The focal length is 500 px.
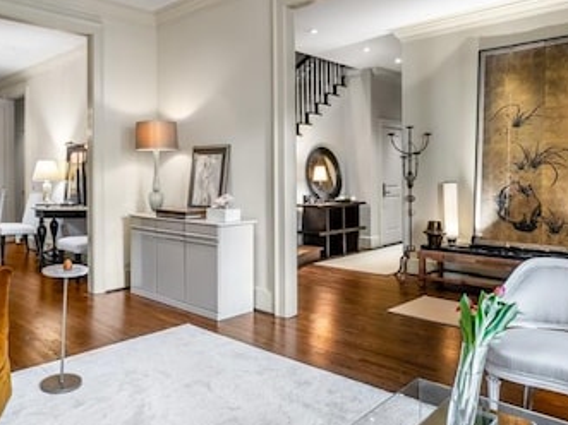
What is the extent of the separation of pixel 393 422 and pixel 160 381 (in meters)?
1.46

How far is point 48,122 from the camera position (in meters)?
7.44

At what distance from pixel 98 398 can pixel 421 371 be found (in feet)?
6.33

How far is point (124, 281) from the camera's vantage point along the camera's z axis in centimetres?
517

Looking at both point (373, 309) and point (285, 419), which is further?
point (373, 309)

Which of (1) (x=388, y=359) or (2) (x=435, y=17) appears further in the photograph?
(2) (x=435, y=17)

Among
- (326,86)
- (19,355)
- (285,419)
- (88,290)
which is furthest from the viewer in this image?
(326,86)

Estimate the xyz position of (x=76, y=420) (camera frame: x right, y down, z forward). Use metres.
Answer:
(-1.03, 1.01, 2.44)

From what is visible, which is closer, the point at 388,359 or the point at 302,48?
the point at 388,359

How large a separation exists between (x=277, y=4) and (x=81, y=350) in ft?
10.3

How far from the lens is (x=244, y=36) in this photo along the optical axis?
4.44 m

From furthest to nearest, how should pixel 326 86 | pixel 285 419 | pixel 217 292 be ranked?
pixel 326 86 > pixel 217 292 > pixel 285 419

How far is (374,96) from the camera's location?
8617mm

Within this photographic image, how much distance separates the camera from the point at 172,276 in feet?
15.2

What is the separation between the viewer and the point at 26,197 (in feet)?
27.2

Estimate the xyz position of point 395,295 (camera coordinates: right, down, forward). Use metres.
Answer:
(1.10, 0.82, 5.30)

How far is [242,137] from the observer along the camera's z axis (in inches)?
179

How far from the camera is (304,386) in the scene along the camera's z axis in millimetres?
2934

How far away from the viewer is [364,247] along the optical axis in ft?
28.1

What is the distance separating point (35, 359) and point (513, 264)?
4.23 meters

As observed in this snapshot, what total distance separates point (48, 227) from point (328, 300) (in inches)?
176

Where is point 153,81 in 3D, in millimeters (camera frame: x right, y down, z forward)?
(-1448, -1451, 5278)

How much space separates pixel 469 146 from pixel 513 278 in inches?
134
